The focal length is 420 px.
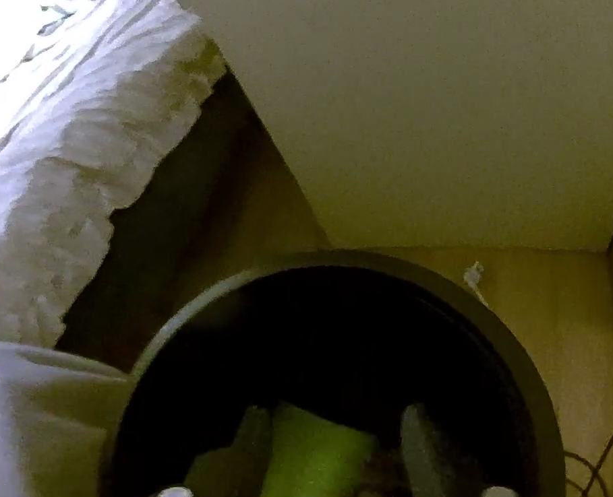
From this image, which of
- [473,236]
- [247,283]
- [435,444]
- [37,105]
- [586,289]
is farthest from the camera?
[37,105]

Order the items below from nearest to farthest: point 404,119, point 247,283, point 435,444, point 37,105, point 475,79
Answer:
point 435,444 → point 247,283 → point 475,79 → point 404,119 → point 37,105

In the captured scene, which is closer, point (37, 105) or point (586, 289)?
point (586, 289)

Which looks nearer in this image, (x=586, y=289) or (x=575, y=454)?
(x=575, y=454)

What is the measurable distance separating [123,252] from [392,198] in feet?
1.514

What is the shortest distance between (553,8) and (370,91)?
259 mm

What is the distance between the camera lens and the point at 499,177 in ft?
1.920

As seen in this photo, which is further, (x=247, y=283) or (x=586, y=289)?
(x=586, y=289)

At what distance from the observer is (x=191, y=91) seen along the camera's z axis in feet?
2.619

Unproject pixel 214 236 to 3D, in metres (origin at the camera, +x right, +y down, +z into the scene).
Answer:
(-0.215, -0.033, 0.971)

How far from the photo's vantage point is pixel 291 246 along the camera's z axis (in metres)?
0.898

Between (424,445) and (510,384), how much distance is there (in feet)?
0.369

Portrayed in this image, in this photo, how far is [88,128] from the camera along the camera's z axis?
63.6 cm

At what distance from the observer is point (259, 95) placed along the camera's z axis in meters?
0.569

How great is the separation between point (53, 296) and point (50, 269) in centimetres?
4.0

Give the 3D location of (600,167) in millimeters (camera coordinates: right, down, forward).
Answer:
(421, -139, 494)

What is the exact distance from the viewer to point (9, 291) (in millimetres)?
481

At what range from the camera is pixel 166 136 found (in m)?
0.739

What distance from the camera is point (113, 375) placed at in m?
0.364

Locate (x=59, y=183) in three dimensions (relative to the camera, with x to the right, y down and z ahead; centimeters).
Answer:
(-39.2, -11.9, 57.9)

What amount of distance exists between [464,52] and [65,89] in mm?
853

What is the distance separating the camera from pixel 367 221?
0.769 meters

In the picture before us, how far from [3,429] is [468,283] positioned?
710 millimetres
